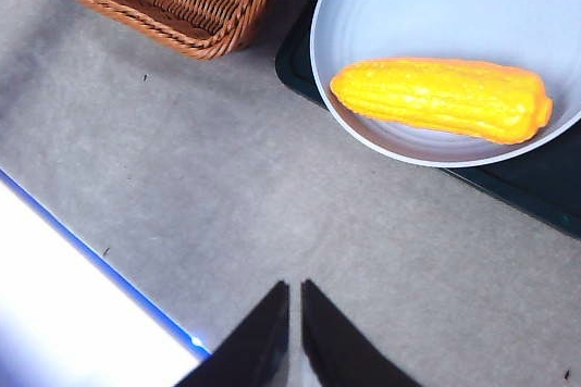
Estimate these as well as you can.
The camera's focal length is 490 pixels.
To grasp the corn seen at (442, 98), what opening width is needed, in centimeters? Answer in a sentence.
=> Measured across, the corn seen at (442, 98) comes to 4.4 cm.
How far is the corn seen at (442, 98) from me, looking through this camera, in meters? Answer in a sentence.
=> The camera is separated from the corn seen at (442, 98) by 0.292 m.
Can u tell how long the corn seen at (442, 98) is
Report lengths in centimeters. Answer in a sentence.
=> The overall length of the corn seen at (442, 98) works out to 13.2 cm.
